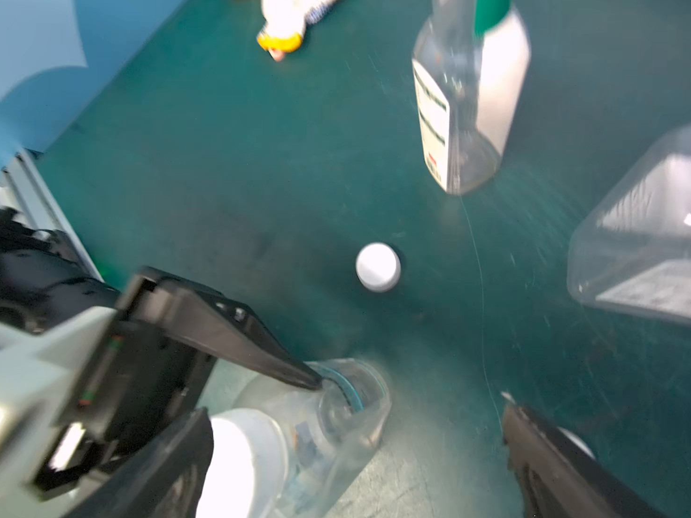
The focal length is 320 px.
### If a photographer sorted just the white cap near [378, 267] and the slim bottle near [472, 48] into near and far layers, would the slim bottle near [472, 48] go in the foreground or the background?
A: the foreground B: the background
A

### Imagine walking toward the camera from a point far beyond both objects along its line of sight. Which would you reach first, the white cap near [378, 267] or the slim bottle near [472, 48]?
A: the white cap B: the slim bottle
A

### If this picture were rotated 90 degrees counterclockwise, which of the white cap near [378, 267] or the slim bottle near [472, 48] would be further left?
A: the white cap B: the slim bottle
B

